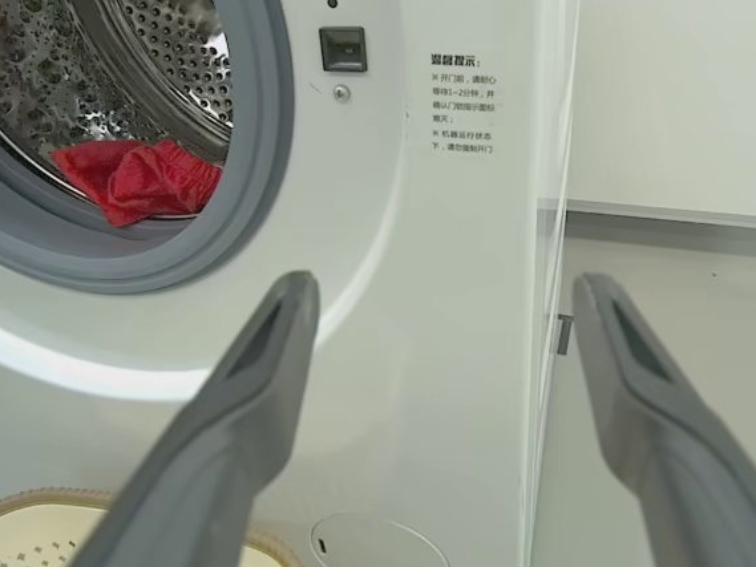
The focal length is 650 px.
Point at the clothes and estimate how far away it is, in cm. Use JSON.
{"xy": [142, 181], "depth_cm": 45.5}
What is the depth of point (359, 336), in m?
0.36
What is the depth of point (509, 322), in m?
0.33
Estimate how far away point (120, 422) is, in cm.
45.8
